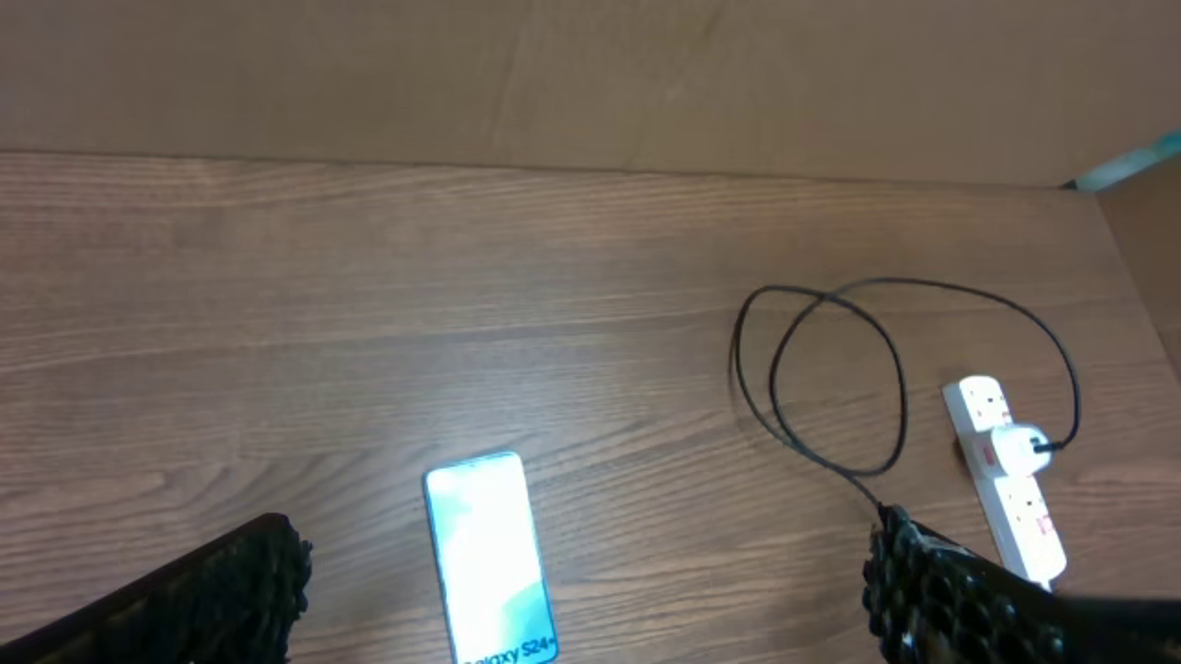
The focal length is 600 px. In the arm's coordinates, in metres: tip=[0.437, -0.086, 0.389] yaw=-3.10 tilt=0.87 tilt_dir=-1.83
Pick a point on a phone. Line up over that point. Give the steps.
Phone: pixel (502, 629)
Spot straight below the gripper: (414, 553)
Offset right in the image: about 0.068 m
Offset up in the image: about -0.052 m
Image right, in the arm's axes = (cos(yaw), sin(yaw)) = (cos(-3.10), sin(-3.10)) = (-0.999, -0.042)
Image up, in the arm's axes = (-sin(yaw), cos(yaw)) = (0.042, -0.999)
Move = offset right * image right + offset up * image up = 0.068 * (-0.999, -0.042) + (-0.052) * (0.042, -0.999) = (-0.070, 0.049) m
New position = tip + move = (0.437, -0.086) + (-0.070, 0.049) = (0.367, -0.037) m
Distance to move = sqrt((-0.070)^2 + 0.049^2) = 0.085 m
Lined up before the move (within 0.02 m)? 0.085 >= 0.02, so no
